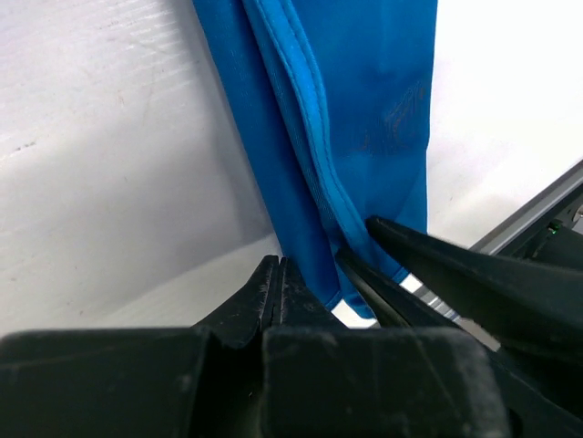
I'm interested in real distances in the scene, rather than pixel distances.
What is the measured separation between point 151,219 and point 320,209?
0.06 m

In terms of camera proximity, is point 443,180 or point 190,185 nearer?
point 190,185

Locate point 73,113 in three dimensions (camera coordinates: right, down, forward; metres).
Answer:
(-0.060, -0.030, 0.095)

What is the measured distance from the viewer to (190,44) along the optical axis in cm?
10.3

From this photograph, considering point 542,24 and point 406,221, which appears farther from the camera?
point 542,24

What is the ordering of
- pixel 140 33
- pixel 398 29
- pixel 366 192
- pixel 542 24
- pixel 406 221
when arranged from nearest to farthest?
pixel 140 33 < pixel 398 29 < pixel 366 192 < pixel 406 221 < pixel 542 24

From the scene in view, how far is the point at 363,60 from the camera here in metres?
0.12

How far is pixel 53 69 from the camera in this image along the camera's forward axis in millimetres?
89

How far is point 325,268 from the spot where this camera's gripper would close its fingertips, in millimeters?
24

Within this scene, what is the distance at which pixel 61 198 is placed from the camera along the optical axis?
10.4 centimetres

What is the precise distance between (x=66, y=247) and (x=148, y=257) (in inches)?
1.05

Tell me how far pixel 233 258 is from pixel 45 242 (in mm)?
70

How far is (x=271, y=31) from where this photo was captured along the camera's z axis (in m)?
0.10

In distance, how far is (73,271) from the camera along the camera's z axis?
117mm

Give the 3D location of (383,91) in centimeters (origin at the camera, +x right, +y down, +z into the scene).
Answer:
(3.3, -4.9, 13.2)

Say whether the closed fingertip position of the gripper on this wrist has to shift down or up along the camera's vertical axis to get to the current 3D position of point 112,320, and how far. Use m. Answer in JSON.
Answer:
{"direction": "down", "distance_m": 0.021}

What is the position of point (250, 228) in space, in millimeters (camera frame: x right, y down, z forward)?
(-18, 2, 152)

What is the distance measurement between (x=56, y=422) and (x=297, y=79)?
9.6cm

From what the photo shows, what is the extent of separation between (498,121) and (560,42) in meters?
0.06

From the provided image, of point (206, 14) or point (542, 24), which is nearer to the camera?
point (206, 14)

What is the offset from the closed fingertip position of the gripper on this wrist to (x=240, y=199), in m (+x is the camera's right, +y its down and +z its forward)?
(-0.015, -0.026, -0.008)

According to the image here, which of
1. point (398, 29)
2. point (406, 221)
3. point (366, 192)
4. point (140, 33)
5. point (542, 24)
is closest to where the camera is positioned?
point (140, 33)

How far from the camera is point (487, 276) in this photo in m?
0.11

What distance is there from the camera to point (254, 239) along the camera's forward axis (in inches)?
6.16

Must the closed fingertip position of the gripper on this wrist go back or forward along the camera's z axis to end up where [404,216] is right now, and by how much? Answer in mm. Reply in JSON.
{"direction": "forward", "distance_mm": 28}

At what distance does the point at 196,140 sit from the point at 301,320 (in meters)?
0.07

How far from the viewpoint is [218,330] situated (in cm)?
7.5
